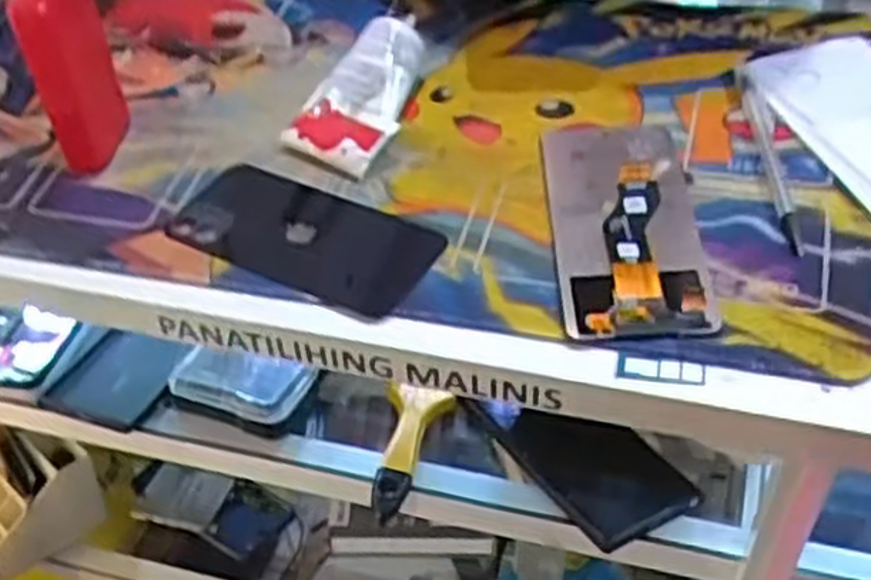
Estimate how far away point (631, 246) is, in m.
0.496
